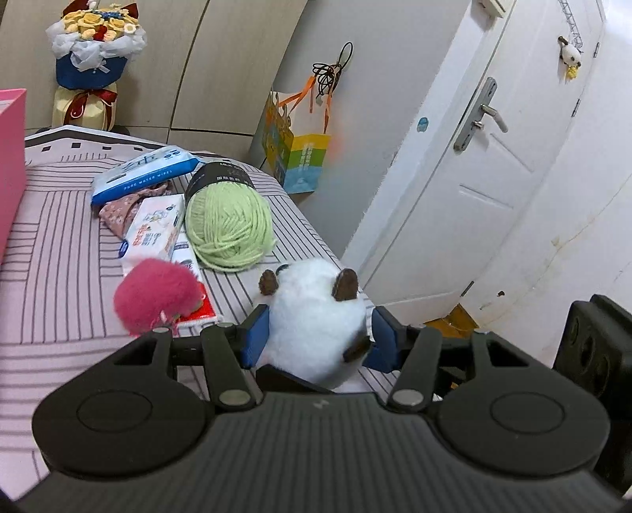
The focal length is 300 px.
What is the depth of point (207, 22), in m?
0.693
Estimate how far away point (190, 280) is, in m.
0.193
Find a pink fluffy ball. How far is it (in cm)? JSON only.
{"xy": [156, 296], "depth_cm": 16.8}
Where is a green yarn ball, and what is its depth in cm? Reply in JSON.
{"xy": [229, 229], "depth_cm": 23.4}
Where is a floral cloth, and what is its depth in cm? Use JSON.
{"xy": [130, 205], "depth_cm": 23.6}
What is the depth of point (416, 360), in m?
0.078
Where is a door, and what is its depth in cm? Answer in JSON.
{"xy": [474, 158], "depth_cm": 73.2}
